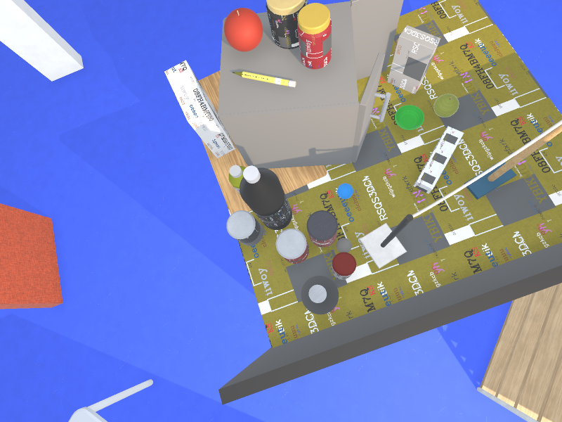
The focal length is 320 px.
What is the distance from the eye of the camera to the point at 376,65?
659mm

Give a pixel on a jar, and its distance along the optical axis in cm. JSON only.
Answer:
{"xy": [315, 35], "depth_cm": 58.9}

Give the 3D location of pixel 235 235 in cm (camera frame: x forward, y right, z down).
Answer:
(78.9, -11.1, 5.9)

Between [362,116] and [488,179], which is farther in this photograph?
[488,179]

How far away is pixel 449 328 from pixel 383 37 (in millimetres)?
1247

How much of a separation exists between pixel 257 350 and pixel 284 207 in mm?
1027

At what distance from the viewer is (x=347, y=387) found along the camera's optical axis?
1439 mm

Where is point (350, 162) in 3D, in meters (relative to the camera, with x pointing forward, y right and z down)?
(0.911, 0.198, -0.136)

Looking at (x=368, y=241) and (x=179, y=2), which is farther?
(x=179, y=2)

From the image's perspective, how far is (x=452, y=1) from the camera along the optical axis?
1.002 metres

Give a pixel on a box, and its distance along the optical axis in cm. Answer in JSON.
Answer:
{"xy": [438, 160], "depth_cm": 83.7}

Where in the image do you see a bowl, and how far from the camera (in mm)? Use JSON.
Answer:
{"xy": [409, 117], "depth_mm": 917}

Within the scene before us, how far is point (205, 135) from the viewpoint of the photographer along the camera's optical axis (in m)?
0.851

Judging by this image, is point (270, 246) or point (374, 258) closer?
point (374, 258)

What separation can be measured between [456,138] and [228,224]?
0.634 meters

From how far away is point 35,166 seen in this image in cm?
201.3

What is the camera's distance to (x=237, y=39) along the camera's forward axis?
2.168 feet

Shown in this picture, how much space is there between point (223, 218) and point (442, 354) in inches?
48.22

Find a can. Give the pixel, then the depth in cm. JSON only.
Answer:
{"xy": [343, 265], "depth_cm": 70.9}

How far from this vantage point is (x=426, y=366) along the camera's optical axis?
1.416m

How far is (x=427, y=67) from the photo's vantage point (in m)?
0.851
